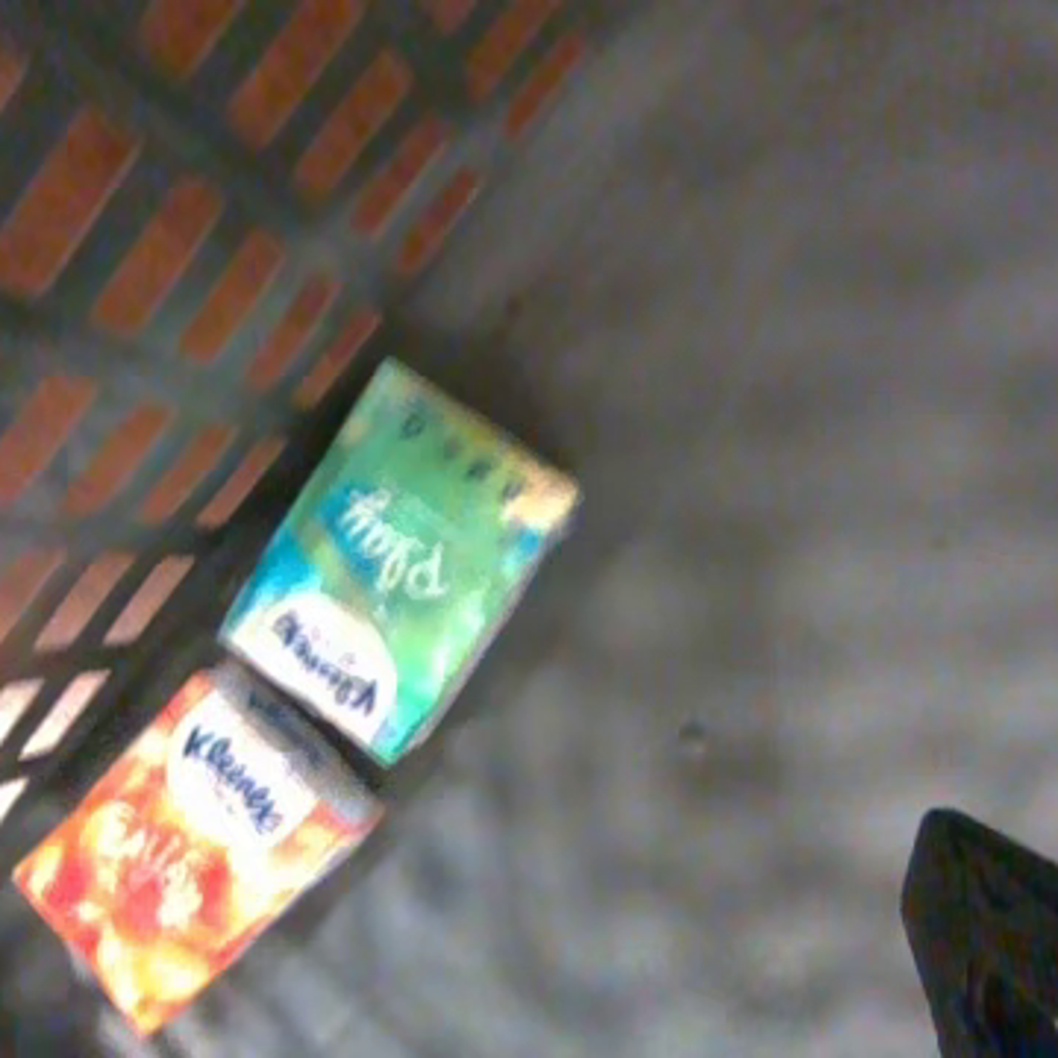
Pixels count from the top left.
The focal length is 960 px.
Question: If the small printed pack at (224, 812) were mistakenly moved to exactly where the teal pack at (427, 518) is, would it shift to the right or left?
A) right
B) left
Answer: A

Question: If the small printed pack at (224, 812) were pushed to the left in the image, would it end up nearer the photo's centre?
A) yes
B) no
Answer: B

